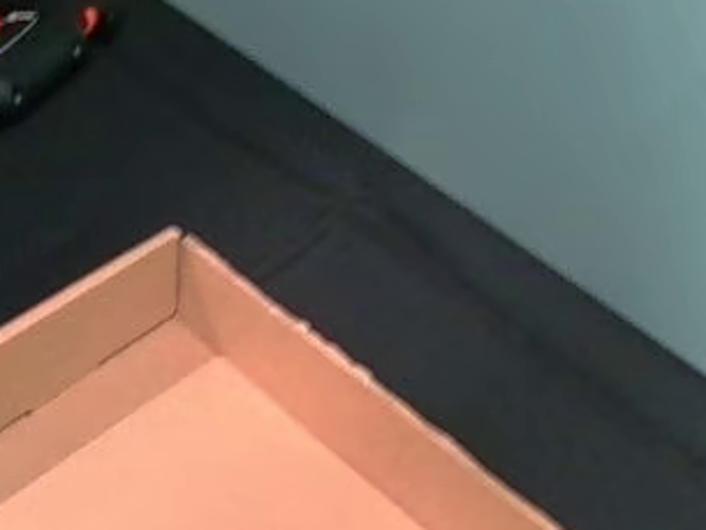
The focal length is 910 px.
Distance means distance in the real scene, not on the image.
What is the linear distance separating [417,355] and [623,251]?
0.398 meters

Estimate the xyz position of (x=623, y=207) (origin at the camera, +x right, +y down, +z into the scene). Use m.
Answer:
(0.186, -0.038, 0.676)

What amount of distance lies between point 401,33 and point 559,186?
171 mm

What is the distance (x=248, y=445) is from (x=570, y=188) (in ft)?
1.521

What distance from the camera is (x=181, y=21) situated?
0.454m

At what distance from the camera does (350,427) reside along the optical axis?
0.939ft

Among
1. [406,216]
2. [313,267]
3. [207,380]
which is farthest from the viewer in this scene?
[406,216]

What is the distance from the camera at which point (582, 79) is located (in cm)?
65.6

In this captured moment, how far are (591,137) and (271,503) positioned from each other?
46.2 centimetres

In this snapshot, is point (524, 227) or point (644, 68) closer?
point (644, 68)

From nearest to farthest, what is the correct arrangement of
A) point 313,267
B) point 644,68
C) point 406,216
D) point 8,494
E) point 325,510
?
point 8,494, point 325,510, point 313,267, point 406,216, point 644,68

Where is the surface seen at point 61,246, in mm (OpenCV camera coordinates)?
(-111, -7, 339)

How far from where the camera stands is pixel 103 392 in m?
0.295

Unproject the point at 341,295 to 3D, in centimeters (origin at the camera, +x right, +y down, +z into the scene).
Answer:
(-0.5, 1.2, 35.0)

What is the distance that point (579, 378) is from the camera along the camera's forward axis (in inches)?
13.55

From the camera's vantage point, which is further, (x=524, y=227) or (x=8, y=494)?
(x=524, y=227)

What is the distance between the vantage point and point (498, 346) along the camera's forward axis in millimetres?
347

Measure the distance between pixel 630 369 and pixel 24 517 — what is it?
0.224m

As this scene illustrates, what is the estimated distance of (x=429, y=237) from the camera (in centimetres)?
37.9

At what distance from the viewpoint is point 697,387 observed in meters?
0.351

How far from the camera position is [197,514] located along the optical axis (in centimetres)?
27.1

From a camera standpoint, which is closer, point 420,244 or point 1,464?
point 1,464

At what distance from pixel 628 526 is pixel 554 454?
3.3 cm
